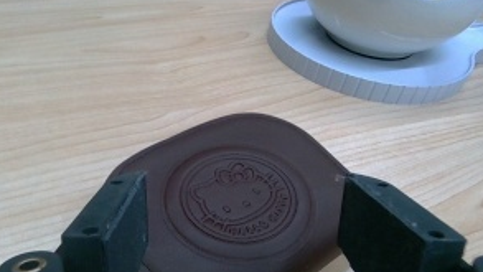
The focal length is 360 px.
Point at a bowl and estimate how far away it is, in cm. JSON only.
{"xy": [388, 18], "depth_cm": 23.3}
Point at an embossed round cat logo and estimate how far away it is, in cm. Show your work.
Position in the image: (236, 190)
Endpoints: (180, 198), (294, 198)
Size in pixels = 294 - 180 = 114 px
Real size ≈ 4.7 cm
Distance from the camera = focal length · real size / size in pixels = 360 · 4.7 / 114 = 14.8 cm
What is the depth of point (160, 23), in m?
0.316
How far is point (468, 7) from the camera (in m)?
0.227
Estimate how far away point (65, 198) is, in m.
0.175
